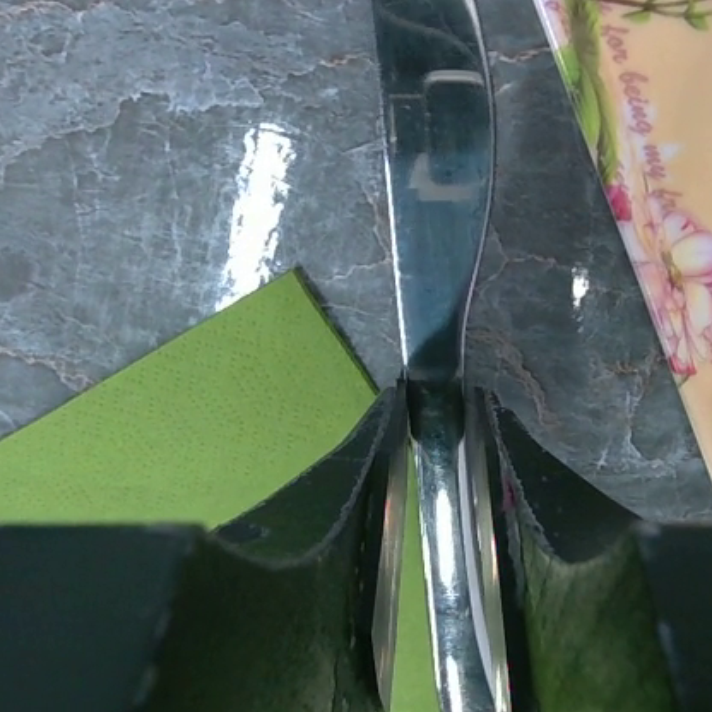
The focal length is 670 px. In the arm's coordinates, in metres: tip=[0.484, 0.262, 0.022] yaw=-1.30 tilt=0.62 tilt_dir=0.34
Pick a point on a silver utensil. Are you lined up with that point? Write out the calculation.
Silver utensil: pixel (435, 76)
Spot straight below the gripper: (440, 403)
Offset right in the image ≈ 0.000 m
Offset up in the image ≈ 0.068 m
Image right, in the arm's axes = (cos(yaw), sin(yaw)) = (cos(-1.30), sin(-1.30)) = (0.267, -0.964)
Image up, in the arm's axes = (-sin(yaw), cos(yaw)) = (0.964, 0.267)
Move = offset right · image right + offset up · image up = 0.000 · (0.267, -0.964) + 0.068 · (0.964, 0.267) = (0.066, 0.018) m
Target = tip + move = (0.484, 0.262) + (0.066, 0.018) = (0.550, 0.280) m
Distance to move = √(0.066² + 0.018²) = 0.068 m
Lined up (within 0.02 m)? 0.068 ≥ 0.02, so no
